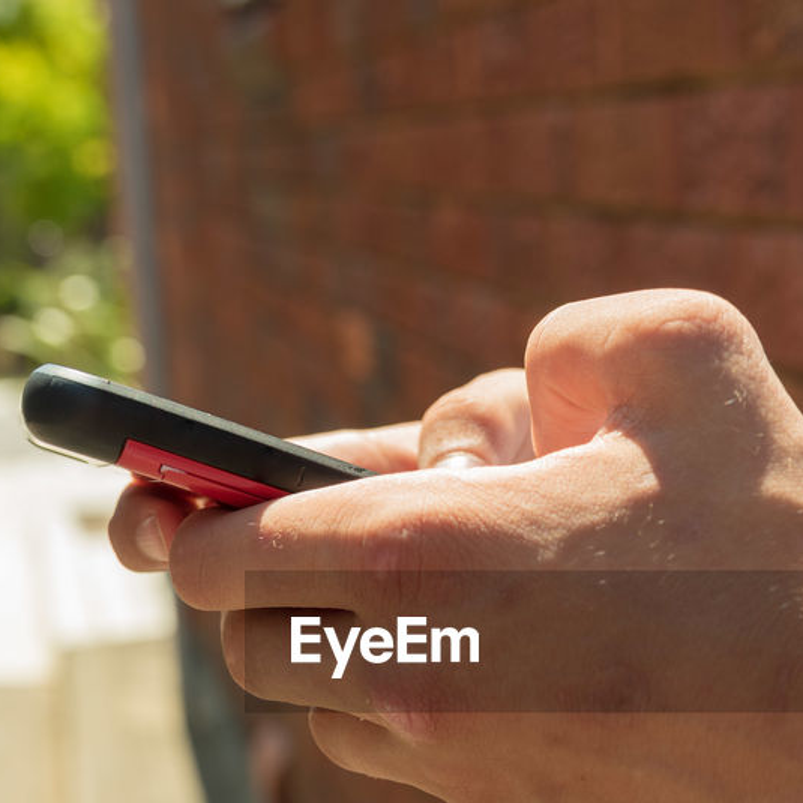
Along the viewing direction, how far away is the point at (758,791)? About 354 mm.
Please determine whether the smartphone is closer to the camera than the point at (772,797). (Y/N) N.
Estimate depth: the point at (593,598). About 356 mm.
